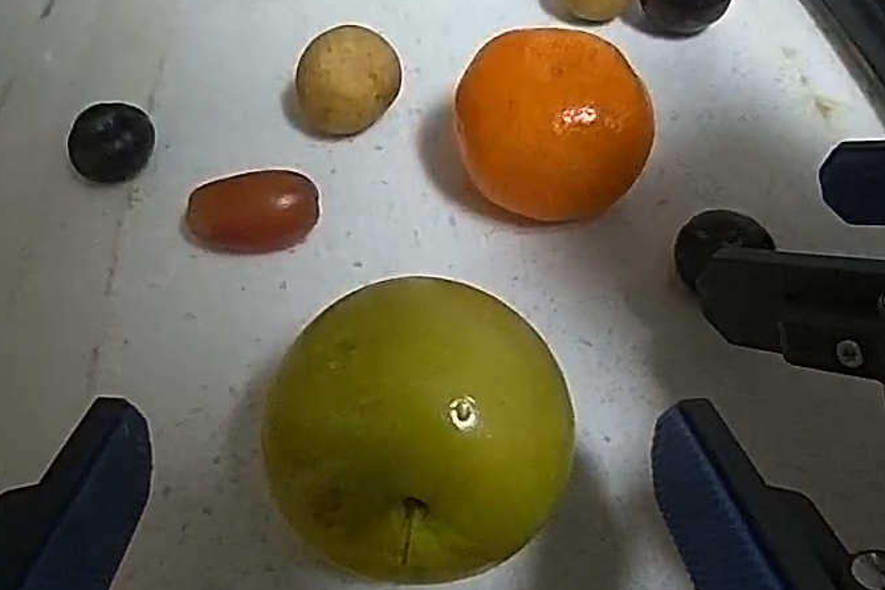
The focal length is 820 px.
If the green apple slid into the red cherry tomato located at (x=252, y=210), which way would the red cherry tomato located at (x=252, y=210) get knocked from the camera's view, left or right?
left
After spinning the image a full circle, would the red cherry tomato located at (x=252, y=210) lie right or left of centre?
left
If this scene were split into depth-ordered layers for compositing, would the layer for the green apple sit above the layer for the red cherry tomato located at (x=252, y=210)?
yes
